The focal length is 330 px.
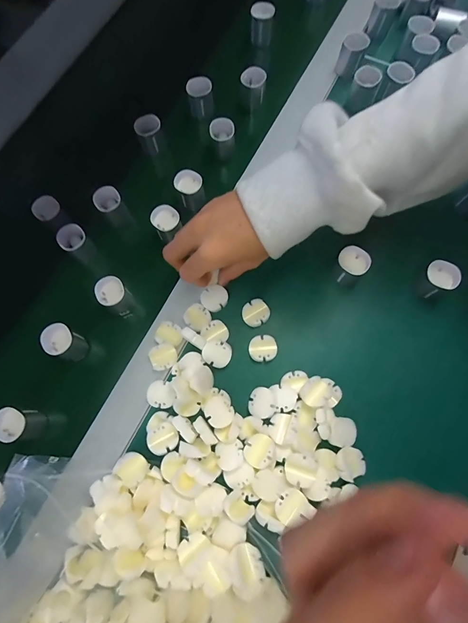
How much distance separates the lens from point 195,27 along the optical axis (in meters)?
0.596

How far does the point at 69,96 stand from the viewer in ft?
2.077

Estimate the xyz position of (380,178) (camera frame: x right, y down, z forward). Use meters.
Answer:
(0.106, -0.096, 0.241)

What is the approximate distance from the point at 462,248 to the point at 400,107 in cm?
20.3

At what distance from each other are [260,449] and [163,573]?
0.122 meters

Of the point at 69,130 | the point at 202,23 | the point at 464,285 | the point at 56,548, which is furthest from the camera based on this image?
the point at 69,130

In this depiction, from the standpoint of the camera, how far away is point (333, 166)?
221mm

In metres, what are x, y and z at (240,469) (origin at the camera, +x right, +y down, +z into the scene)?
(0.006, 0.138, 0.286)

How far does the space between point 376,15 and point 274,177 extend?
35.3 centimetres

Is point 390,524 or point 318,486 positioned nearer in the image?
point 390,524

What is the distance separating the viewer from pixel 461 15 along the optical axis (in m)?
0.414

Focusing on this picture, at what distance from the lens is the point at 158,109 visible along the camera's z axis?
682 millimetres

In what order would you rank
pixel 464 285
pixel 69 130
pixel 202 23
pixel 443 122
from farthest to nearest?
pixel 69 130 → pixel 202 23 → pixel 464 285 → pixel 443 122

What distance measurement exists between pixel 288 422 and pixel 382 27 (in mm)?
504

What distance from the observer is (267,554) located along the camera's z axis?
0.262 m

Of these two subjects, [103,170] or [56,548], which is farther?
[103,170]

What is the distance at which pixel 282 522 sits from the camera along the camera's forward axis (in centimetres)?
26.7

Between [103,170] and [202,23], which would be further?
[103,170]

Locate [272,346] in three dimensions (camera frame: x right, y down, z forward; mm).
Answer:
(38, 35, 328)

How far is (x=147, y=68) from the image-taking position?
638mm

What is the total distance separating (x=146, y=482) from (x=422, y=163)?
0.330 metres

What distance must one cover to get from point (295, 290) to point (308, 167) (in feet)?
0.444

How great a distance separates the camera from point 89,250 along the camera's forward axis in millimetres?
372
